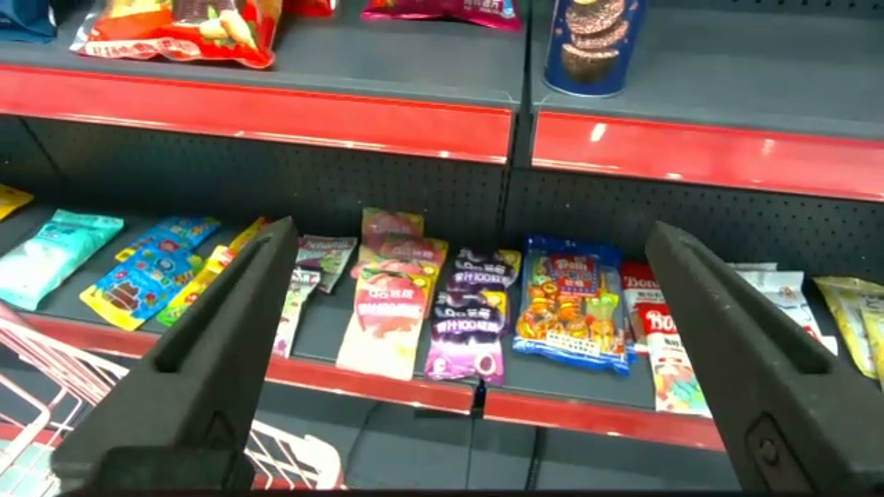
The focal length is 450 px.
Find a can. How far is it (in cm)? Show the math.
Pixel: (597, 25)
Edges: (551, 38), (631, 51)
Span in the image = √((631 − 551)² + (51 − 38)²) = 81 px
Physical span ≈ 5.8 cm
Depth = focal length × physical span ÷ span in the image = 450 × 5.8 ÷ 81 = 32.2 cm
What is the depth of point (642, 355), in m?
0.646
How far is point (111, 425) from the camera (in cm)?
6.6
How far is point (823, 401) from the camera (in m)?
0.071
